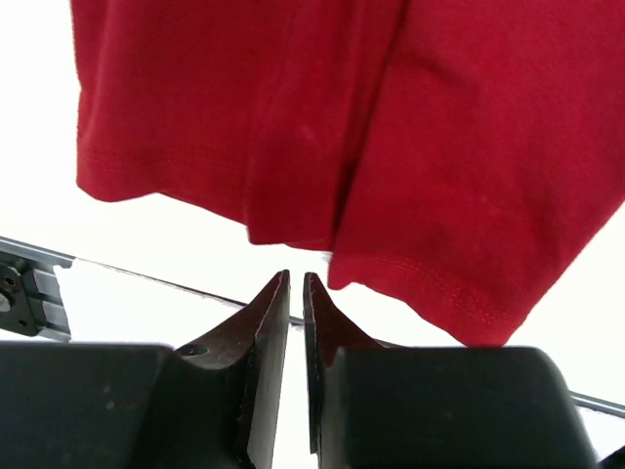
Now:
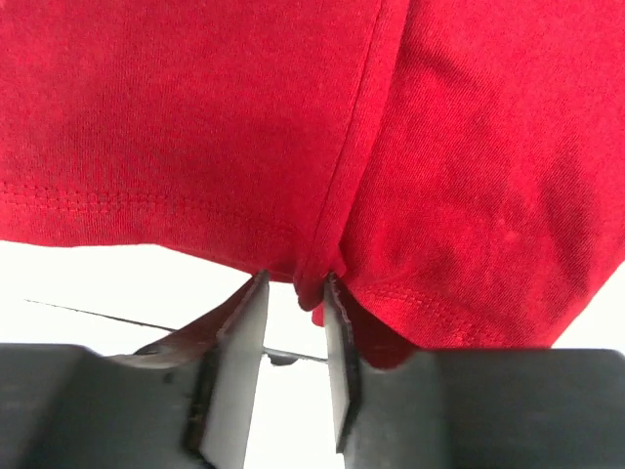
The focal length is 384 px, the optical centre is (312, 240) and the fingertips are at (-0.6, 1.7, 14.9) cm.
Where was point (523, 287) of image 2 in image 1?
[505, 256]
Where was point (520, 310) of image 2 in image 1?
[502, 277]
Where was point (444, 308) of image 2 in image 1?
[438, 274]
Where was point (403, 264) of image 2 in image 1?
[402, 236]
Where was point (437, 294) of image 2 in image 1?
[432, 262]
